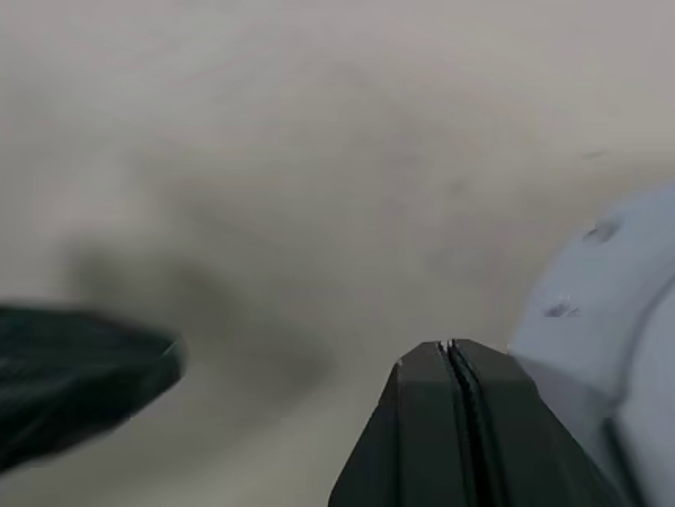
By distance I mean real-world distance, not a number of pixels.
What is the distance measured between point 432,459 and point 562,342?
34 millimetres

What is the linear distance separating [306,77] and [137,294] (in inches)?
3.55

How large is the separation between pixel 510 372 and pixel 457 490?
0.02 meters

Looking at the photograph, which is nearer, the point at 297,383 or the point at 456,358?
the point at 456,358

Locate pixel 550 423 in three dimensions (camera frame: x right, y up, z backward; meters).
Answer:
(0.024, -0.019, -0.069)

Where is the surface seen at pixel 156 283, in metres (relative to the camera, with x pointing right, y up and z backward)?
(-0.051, -0.009, -0.179)

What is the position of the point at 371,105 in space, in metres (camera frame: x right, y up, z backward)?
(0.011, 0.045, -0.195)

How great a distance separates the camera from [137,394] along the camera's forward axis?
0.390 ft

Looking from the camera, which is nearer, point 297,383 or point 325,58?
point 297,383

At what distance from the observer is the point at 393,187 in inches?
6.88

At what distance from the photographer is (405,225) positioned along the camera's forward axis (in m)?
0.17

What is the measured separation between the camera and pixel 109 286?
18.4 centimetres

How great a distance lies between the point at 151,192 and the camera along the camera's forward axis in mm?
202

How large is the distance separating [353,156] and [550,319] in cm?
10.5

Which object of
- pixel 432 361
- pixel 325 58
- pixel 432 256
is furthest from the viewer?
pixel 325 58

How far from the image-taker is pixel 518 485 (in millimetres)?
60

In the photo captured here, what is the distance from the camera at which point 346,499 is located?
0.06 metres

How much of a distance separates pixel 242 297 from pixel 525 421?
0.359 ft

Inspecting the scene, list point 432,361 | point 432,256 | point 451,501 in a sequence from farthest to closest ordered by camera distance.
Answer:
point 432,256 > point 432,361 > point 451,501

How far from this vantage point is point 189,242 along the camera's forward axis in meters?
0.18

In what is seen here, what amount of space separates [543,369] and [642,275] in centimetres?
2.2

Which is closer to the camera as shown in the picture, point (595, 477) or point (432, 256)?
point (595, 477)

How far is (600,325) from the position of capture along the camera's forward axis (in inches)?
3.46
